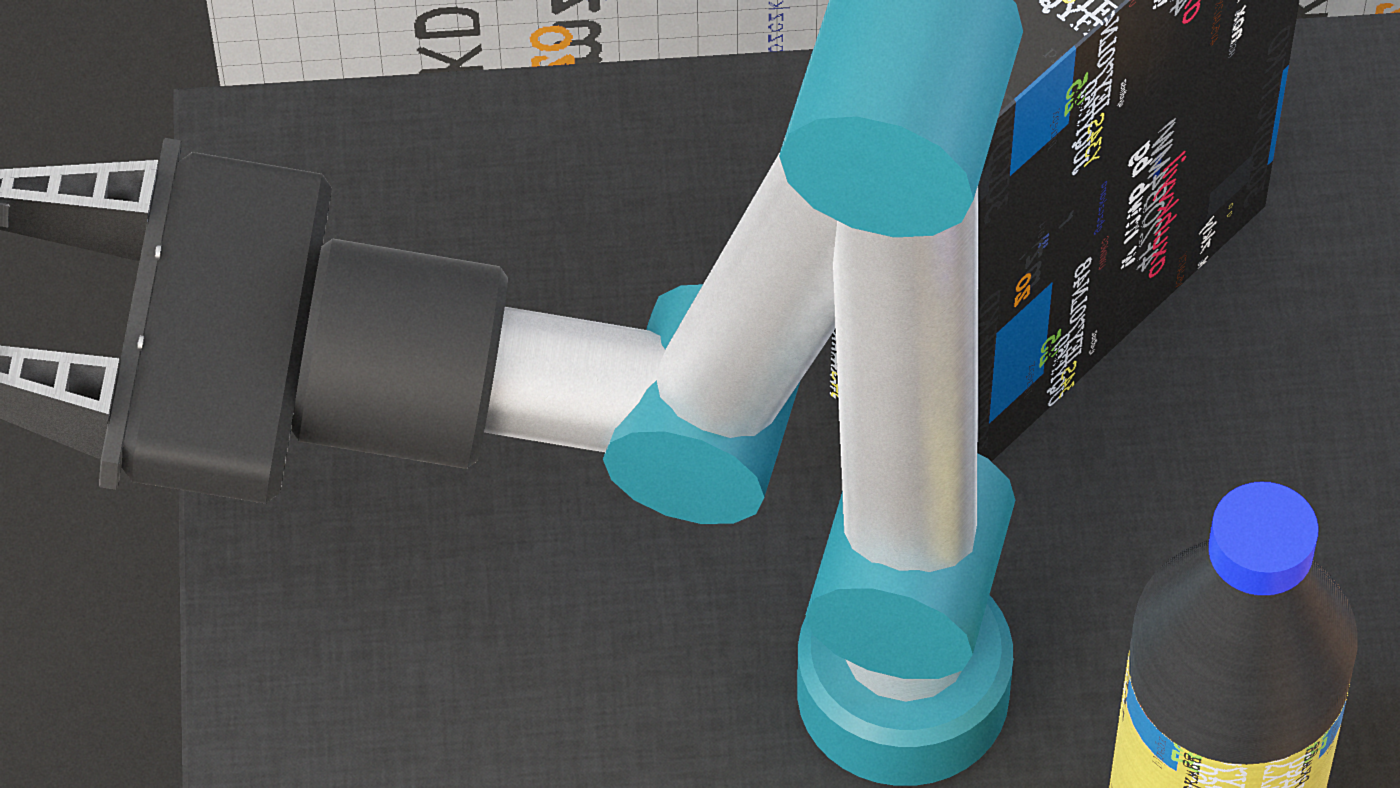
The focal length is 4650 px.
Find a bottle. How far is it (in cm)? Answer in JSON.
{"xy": [1238, 656], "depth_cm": 135.2}
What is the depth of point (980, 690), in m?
1.495
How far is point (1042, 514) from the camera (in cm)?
157.1
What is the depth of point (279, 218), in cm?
149.5
